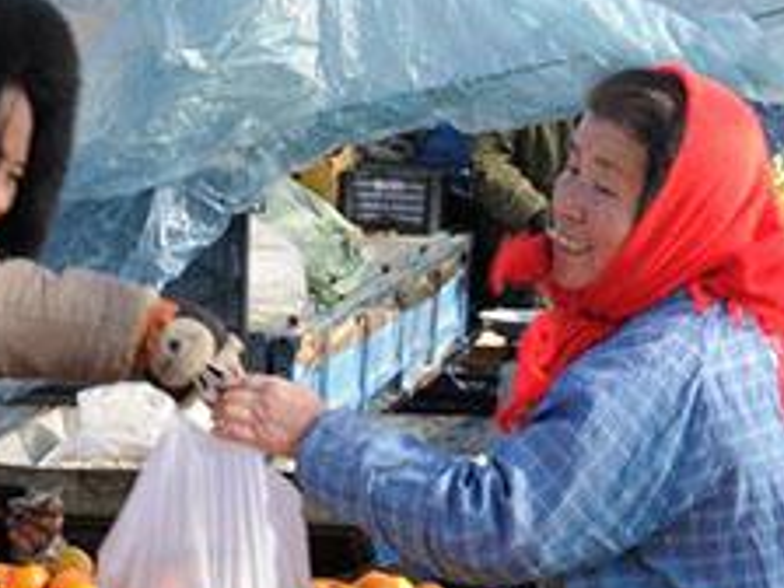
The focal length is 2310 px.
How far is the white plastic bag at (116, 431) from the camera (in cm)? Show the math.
Edges: (40, 463), (174, 403)
True size ≈ 37.1 cm
Size in pixels = √((174 - 40)² + (463 - 403)²) = 147 px
Depth = focal length × true size / size in pixels = 2310 × 37.1 / 147 = 583.0 cm
